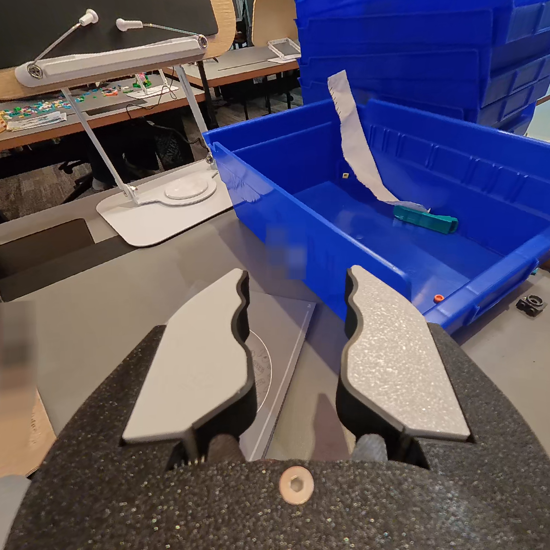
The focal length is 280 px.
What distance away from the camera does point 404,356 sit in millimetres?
76

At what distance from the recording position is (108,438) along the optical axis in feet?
0.20

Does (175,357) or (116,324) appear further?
(116,324)

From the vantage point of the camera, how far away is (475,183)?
0.28 meters

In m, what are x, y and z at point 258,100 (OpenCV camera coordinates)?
(-0.186, -2.169, 3.763)

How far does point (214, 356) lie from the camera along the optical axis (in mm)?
81

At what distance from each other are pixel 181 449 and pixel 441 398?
0.200 feet

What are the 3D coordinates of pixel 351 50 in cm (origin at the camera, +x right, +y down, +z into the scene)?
(10.1, -28.7, 37.9)

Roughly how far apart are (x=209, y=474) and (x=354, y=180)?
0.43 meters

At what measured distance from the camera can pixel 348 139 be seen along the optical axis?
37.9 cm

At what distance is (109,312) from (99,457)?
0.844 ft

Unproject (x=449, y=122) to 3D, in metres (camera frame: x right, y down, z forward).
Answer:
(0.176, -0.152, 0.282)

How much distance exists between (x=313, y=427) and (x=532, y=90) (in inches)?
18.86

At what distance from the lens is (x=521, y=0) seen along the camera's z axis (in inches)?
10.11

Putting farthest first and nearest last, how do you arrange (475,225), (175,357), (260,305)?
1. (475,225)
2. (260,305)
3. (175,357)

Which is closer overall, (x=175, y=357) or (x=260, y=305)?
(x=175, y=357)

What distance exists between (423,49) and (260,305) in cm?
32.5

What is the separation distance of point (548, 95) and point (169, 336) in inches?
50.54

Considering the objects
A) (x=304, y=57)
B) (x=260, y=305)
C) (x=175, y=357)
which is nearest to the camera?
(x=175, y=357)

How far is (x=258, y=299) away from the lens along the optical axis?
0.889ft

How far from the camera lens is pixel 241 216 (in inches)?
14.15

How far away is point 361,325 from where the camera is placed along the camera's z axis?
3.46 inches
